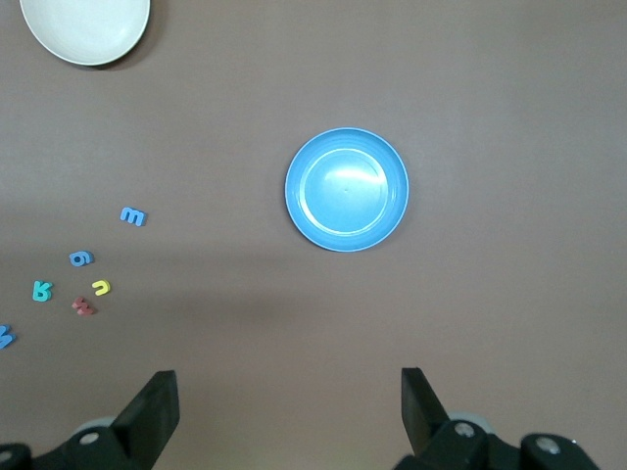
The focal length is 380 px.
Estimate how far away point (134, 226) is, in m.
0.634
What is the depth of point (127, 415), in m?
0.115
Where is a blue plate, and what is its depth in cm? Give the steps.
Location: (347, 183)
Edges: (285, 189), (408, 189)
Apparent span = 408 − 285 = 123 px
True span ≈ 19.5 cm
Distance from the camera = focal length × true span / apparent span = 380 × 19.5 / 123 = 60.2 cm
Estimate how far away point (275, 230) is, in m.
0.635
